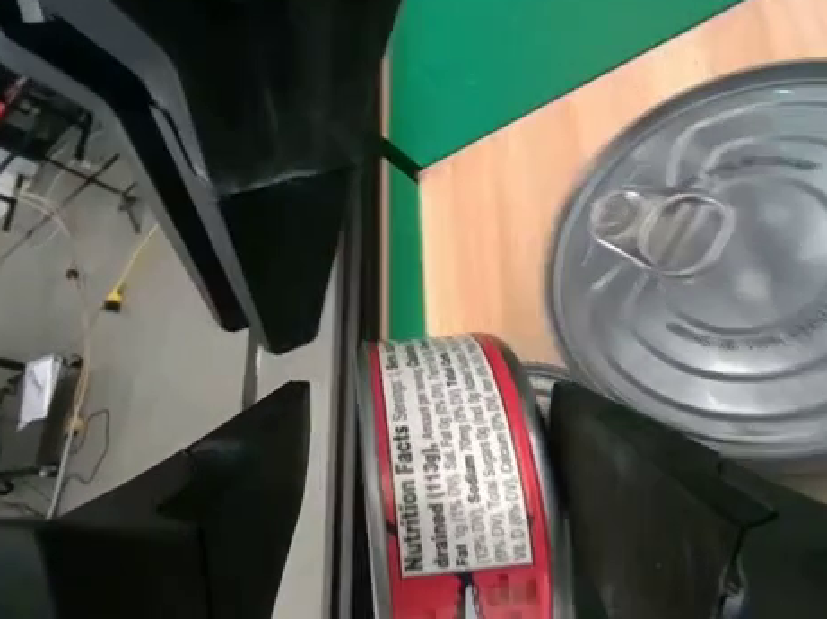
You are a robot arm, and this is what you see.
the on-screen vertical direction for getting the red-sided tin seen at (x=463, y=517) to the tin lid is up
Direction to move the gripper sideways, toward the tin lid: right.
To place the tin lid at the red-sided tin seen at (x=463, y=517), the robot would have to move it horizontally to the left in the image.
